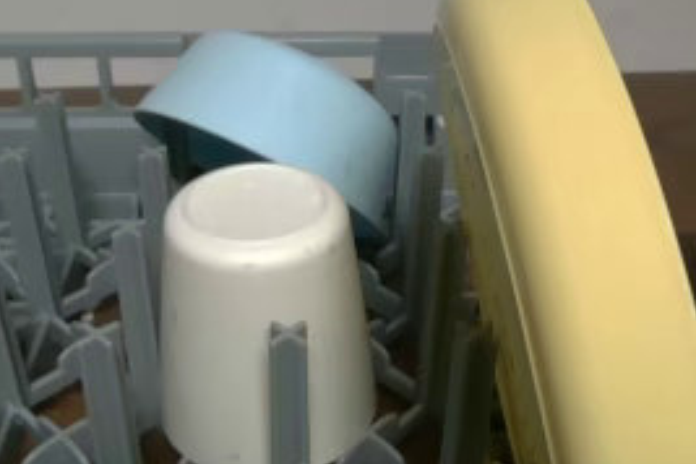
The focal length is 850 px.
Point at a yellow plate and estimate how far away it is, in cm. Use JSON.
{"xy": [606, 387], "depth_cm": 12.5}
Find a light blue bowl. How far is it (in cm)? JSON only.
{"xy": [254, 102], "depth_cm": 31.9}
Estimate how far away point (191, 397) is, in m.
0.27
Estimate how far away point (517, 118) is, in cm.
13.8
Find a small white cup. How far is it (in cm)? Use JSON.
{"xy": [259, 241], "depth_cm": 24.4}
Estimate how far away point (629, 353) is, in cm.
12.4
